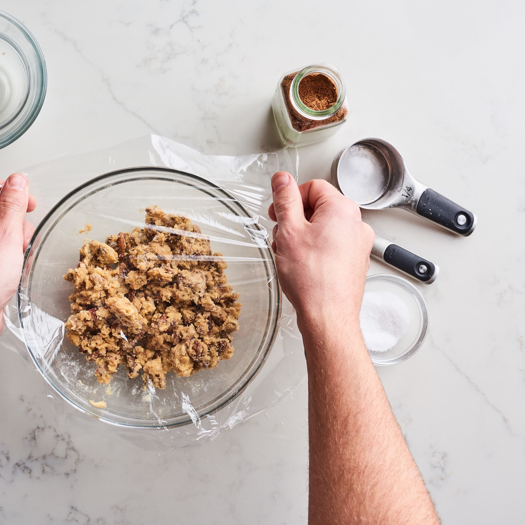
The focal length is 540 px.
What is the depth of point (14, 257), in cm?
44.4
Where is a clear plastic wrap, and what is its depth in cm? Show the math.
Position in the image: (156, 291)
Edges: (120, 145), (196, 442)
Size in pixels = √((196 − 120)² + (442 − 145)²) = 307 px
Real size ≈ 28.4 cm
Depth = focal length × real size ÷ size in pixels = 540 × 28.4 ÷ 307 = 50.0 cm
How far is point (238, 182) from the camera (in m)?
0.506
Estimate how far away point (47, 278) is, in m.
0.505
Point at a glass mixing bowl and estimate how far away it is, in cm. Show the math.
Position in the image: (126, 215)
Edges: (60, 394), (232, 196)
Size in pixels = √((232 − 60)² + (394 − 196)²) = 262 px
Real size ≈ 24.4 cm
Depth = focal length × real size ÷ size in pixels = 540 × 24.4 ÷ 262 = 50.3 cm
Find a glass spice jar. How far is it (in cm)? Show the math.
Position in the image: (309, 105)
Edges: (286, 145), (331, 67)
Size in pixels = √((331 − 286)² + (145 − 67)²) = 90 px
Real size ≈ 8.1 cm
Depth = focal length × real size ÷ size in pixels = 540 × 8.1 ÷ 90 = 48.6 cm
